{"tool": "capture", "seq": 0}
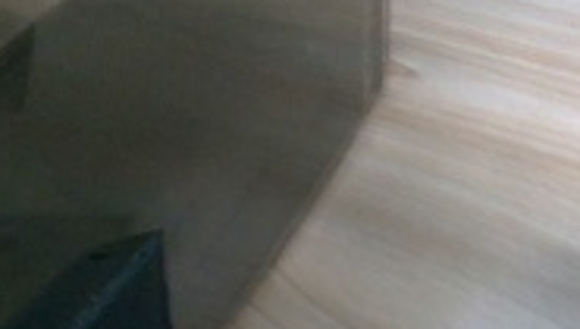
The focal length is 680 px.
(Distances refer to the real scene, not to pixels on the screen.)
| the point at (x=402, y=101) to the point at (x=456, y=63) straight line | 2 centimeters |
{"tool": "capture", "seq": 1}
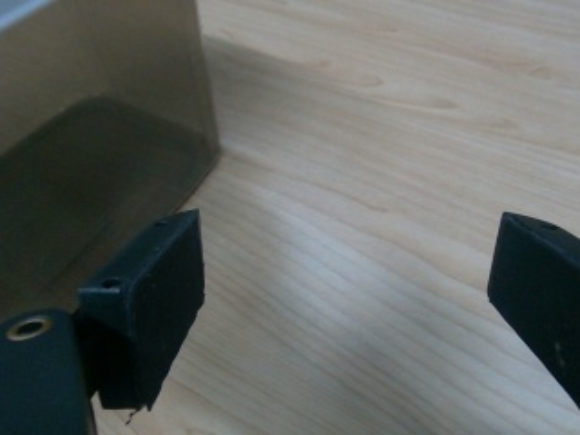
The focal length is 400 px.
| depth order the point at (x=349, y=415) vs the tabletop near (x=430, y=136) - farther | The tabletop near (x=430, y=136) |
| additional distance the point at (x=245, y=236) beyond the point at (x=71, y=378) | 14 centimeters |
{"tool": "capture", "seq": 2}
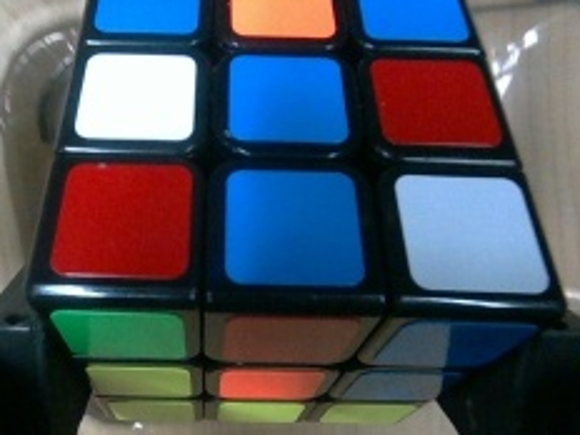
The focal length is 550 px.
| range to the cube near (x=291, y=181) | 7 centimeters |
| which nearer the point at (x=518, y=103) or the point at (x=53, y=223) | The point at (x=53, y=223) |
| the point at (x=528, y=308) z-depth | 7 centimeters |
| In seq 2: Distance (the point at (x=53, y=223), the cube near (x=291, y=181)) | 3 centimeters |
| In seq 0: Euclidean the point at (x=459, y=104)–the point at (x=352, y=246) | 5 centimeters |
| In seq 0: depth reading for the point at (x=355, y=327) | 14 centimeters |
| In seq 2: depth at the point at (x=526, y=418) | 8 centimeters |
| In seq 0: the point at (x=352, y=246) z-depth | 15 centimeters |
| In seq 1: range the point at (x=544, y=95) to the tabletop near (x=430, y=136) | 8 centimeters |
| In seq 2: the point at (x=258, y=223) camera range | 7 centimeters |
